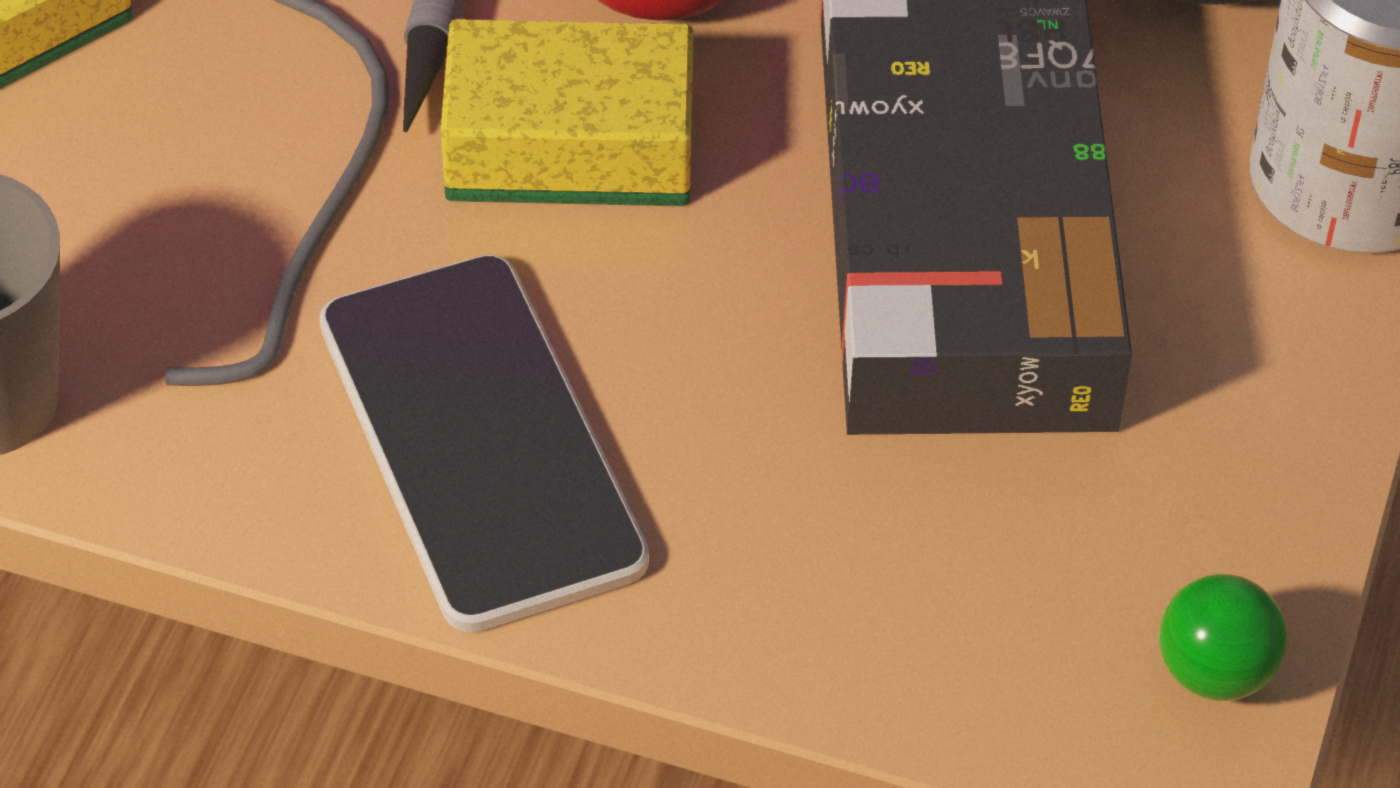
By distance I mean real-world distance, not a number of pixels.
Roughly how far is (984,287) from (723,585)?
0.433 ft

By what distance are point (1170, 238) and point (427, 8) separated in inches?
10.96

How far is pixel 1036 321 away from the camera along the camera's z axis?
3.857 ft

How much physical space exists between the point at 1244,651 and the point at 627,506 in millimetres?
206

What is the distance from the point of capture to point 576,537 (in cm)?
116.1

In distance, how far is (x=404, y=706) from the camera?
75.31 inches

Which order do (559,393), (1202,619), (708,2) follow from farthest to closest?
1. (708,2)
2. (559,393)
3. (1202,619)

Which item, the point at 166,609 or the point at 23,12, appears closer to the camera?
the point at 166,609

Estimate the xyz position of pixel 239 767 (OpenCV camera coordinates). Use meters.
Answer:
(-0.242, 0.196, 1.888)

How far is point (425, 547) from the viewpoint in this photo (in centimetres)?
115.8

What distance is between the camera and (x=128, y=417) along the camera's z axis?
1200 mm

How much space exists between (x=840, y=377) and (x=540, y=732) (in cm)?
72.6

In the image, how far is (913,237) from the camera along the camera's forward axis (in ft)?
3.929

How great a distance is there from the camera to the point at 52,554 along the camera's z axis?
117.7 cm

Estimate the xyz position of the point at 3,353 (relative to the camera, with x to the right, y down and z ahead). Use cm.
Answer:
(-22.1, -1.3, 114.1)

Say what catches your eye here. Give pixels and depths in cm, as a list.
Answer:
- box [972,218]: 120.3 cm

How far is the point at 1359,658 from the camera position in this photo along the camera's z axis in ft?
6.369
